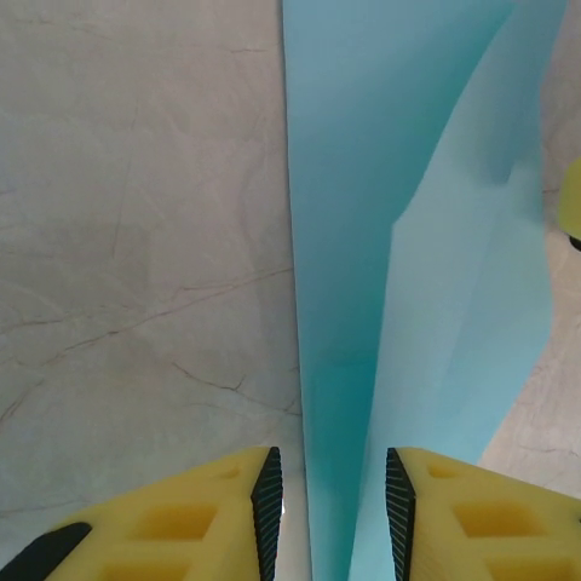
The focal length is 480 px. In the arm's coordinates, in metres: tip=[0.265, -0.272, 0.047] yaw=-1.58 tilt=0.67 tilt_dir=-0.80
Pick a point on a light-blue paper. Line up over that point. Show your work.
Light-blue paper: pixel (424, 297)
Where the gripper would land: (274, 433)
Error right in the image ~ 0.047 m
Error up in the image ~ 0.033 m
Image right, in the arm's axes = (cos(yaw), sin(yaw)) = (cos(-1.58), sin(-1.58)) = (-0.009, -1.000)
Image up, in the arm's axes = (-sin(yaw), cos(yaw)) = (1.000, -0.009)
Move = error right * image right + error up * image up = 0.047 * (-0.009, -1.000) + 0.033 * (1.000, -0.009) = (0.033, -0.047) m
Goal = tip + move = (0.265, -0.272) + (0.033, -0.047) = (0.298, -0.319) m
Length of the move = sqrt(0.033**2 + (-0.047)**2) = 0.057 m
Lined up before moving (within 0.02 m)? 0.057 >= 0.02, so no
